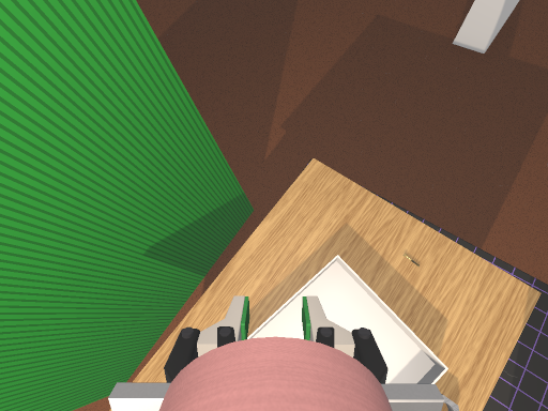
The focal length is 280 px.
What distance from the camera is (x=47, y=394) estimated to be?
744 millimetres

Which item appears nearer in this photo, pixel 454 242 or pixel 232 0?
pixel 454 242

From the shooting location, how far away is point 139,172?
61.6cm

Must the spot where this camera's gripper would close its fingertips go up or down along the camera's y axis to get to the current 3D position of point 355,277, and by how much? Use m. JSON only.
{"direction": "down", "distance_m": 0.052}

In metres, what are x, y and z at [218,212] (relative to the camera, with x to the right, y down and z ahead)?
(-0.204, 0.026, 1.027)

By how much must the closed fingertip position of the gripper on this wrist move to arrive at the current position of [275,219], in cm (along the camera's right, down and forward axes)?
(0.2, -2.6, 32.7)

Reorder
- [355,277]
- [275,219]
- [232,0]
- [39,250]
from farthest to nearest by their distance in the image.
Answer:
[232,0] > [39,250] > [275,219] > [355,277]

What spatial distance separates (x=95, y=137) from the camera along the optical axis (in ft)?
1.612

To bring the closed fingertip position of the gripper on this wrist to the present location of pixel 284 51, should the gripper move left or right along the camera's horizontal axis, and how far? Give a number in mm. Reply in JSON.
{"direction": "right", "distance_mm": 60}

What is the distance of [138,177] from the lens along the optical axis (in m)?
0.620

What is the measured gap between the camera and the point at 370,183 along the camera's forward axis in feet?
4.223

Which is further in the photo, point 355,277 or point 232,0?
point 232,0

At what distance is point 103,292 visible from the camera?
0.721 metres

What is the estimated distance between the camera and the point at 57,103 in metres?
0.415

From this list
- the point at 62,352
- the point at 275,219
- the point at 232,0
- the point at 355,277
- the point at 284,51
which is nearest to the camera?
the point at 355,277

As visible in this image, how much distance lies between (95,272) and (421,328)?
27.02 inches

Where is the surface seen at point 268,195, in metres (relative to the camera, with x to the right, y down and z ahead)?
(-0.028, -0.049, 1.332)

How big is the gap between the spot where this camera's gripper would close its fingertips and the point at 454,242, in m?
0.387

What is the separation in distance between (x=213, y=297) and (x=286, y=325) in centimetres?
12.0

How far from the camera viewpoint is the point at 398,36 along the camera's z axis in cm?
158.4

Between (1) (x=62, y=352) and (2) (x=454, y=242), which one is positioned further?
(1) (x=62, y=352)

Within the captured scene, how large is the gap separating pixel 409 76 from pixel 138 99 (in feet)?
4.751

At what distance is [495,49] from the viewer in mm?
1468

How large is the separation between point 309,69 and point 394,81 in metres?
0.465

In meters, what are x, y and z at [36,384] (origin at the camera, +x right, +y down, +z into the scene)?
(-0.590, 0.446, 0.691)

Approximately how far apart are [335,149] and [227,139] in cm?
56.8

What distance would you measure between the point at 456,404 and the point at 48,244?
69.7cm
